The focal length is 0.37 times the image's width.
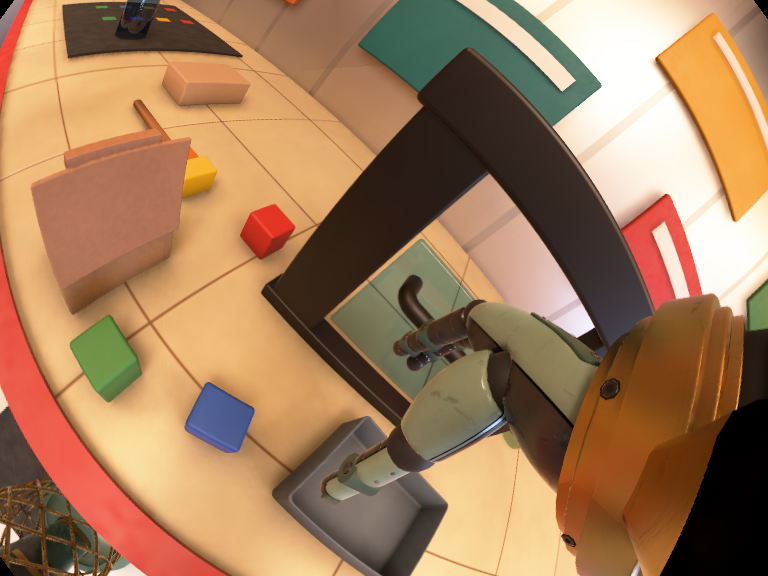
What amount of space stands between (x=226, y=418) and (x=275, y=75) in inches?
41.85

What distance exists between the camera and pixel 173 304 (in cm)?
24.6

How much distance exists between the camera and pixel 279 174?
483 millimetres

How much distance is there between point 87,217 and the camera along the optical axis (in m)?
0.118

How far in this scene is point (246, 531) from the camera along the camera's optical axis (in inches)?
6.72

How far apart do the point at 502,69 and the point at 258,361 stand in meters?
0.886

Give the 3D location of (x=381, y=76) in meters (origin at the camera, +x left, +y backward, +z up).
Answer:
(0.008, -0.739, 0.687)

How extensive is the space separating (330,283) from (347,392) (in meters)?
0.149

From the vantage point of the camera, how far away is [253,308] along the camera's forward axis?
316mm

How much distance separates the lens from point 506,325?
0.083 m

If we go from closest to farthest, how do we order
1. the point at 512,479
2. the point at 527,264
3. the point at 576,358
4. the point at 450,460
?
the point at 576,358
the point at 450,460
the point at 512,479
the point at 527,264

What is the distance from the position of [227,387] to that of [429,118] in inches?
11.95

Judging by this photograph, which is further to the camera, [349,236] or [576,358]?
[349,236]

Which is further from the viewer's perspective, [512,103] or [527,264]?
[527,264]

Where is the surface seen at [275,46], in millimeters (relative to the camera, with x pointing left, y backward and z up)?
(435, -780, 968)

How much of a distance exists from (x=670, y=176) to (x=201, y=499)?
1241 mm

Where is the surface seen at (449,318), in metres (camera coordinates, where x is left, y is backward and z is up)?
(-0.031, -0.130, -0.014)

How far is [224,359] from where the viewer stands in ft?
0.851

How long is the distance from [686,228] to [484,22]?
3.008 ft

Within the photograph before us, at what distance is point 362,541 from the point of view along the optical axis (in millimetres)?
227

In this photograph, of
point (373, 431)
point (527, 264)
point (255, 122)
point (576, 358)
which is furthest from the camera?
point (527, 264)

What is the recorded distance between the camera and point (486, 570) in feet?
0.917
